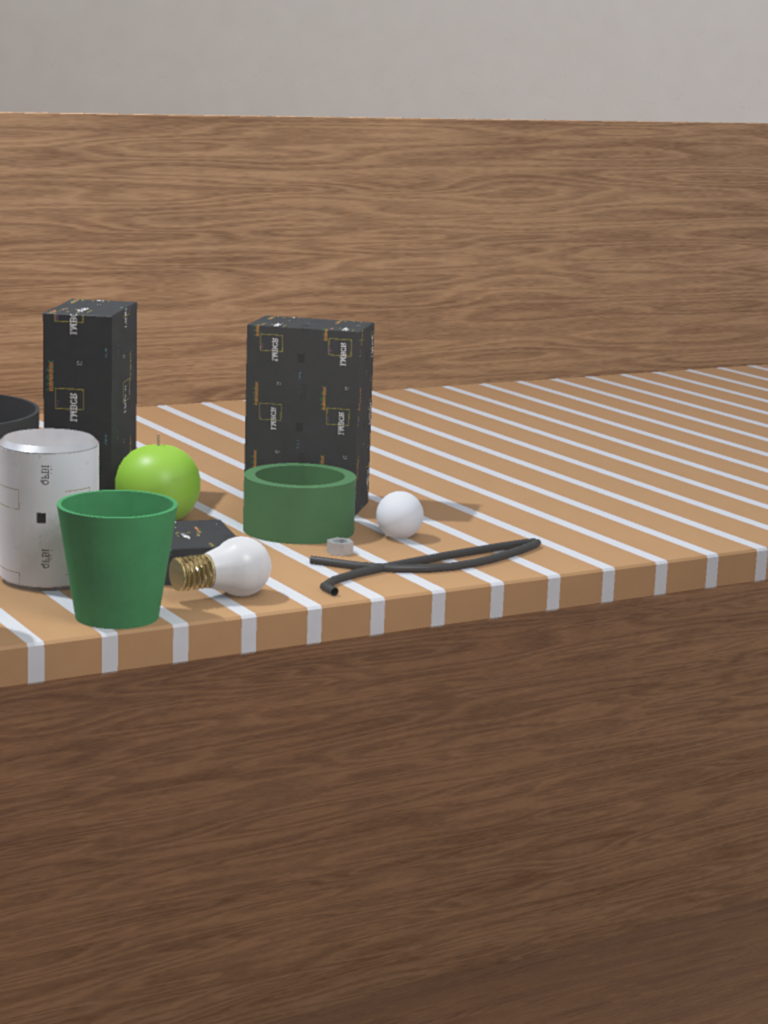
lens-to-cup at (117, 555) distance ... 1.33 metres
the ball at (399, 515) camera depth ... 1.60 metres
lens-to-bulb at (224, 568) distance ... 1.41 metres
